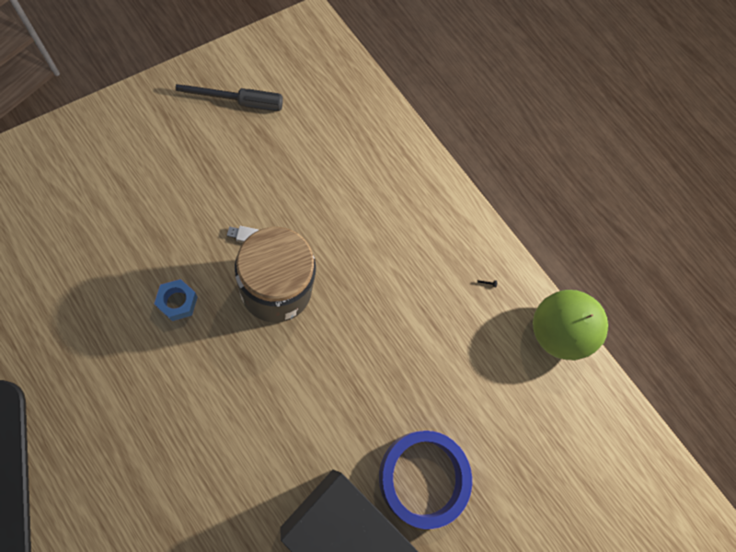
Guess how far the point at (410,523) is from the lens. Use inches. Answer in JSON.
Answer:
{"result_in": 21.6}
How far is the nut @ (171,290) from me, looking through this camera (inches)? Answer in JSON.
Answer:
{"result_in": 23.4}
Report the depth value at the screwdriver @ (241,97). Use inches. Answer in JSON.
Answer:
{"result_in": 26.6}
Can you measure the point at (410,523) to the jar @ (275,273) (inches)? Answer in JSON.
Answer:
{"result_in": 11.5}
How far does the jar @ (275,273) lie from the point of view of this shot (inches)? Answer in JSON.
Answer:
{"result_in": 20.8}
